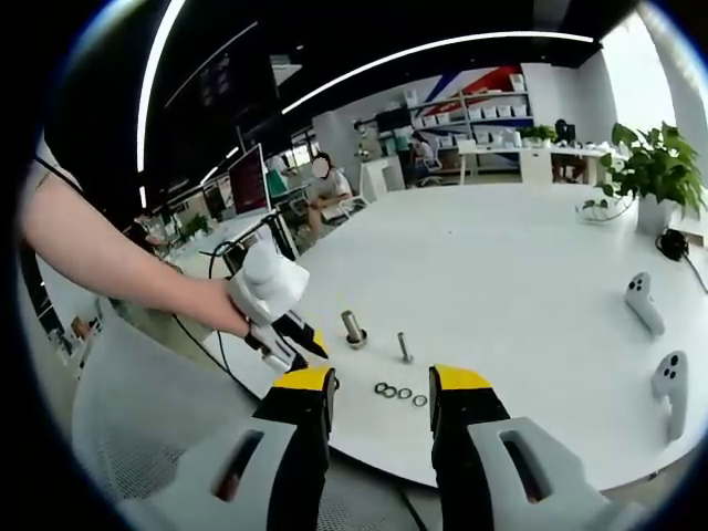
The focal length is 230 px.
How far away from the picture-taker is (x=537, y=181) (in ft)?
7.33

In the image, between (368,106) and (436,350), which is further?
(368,106)

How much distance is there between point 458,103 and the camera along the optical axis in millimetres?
4162

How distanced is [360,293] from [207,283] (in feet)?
1.08

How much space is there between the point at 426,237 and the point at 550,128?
3.22 m

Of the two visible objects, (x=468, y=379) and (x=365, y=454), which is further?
(x=365, y=454)

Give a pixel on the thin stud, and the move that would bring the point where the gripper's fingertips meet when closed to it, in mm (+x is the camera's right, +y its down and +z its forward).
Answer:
[404, 347], offset (32, 56, 174)

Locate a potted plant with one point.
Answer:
(655, 166)

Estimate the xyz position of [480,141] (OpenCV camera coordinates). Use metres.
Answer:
(2.457, -2.831, 4.378)

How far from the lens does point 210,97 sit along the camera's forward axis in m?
2.47

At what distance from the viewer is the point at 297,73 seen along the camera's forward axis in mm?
3164

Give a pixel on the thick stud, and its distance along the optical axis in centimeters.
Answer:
[353, 329], 35.2 centimeters

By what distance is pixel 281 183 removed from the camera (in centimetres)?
230.6

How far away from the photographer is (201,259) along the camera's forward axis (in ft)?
5.77

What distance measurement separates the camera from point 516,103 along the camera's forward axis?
11.229 feet

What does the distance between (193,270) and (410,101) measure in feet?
18.68

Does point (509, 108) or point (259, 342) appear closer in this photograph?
point (259, 342)

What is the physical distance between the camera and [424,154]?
4.17 metres

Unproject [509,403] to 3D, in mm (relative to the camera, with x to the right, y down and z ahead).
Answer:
(164, 165, 209)

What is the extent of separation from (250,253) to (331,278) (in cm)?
39.7
